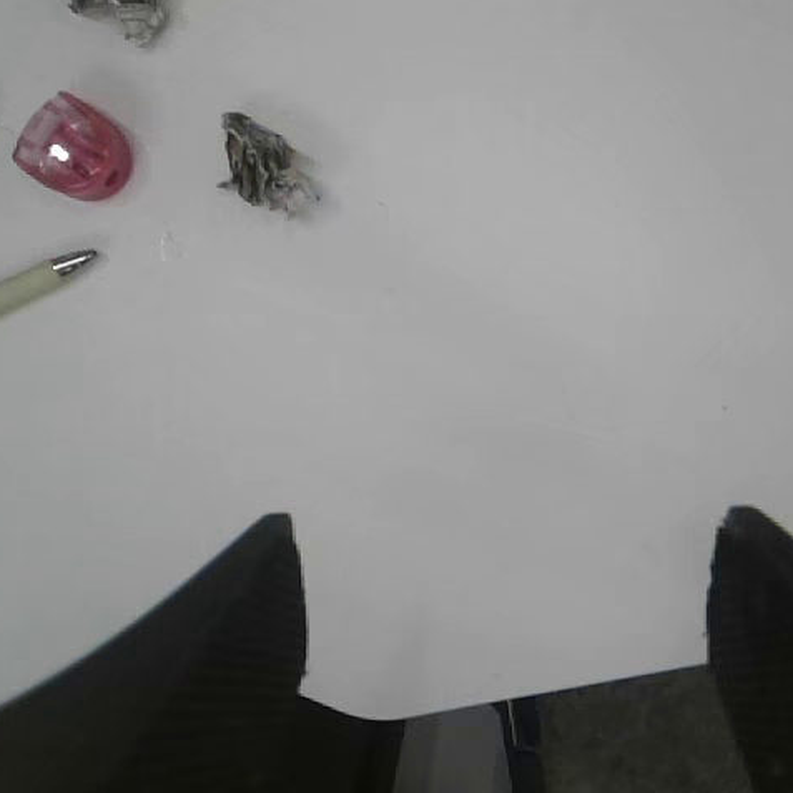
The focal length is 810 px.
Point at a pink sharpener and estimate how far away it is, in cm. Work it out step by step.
Pixel: (70, 148)
Edge pixels: (52, 188), (102, 113)
Size in the image = √((102 - 52)² + (188 - 113)²) = 90 px
True size ≈ 3.7 cm
Distance = focal length · true size / size in the image = 810 · 3.7 / 90 = 33.3 cm
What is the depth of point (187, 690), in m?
0.078
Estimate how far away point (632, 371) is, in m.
0.353
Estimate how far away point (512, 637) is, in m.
0.352
